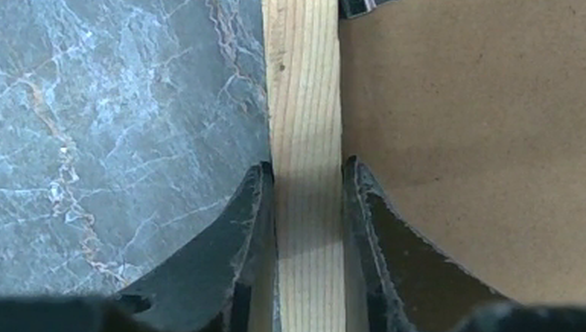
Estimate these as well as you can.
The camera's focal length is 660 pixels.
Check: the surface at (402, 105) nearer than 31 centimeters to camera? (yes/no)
Yes.
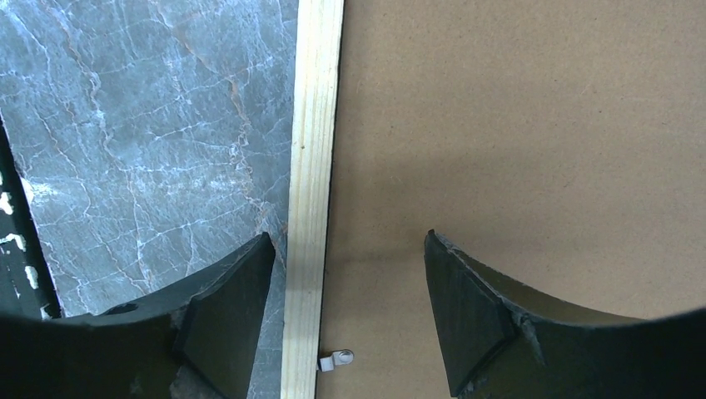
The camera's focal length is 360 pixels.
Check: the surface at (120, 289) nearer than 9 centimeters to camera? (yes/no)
No.
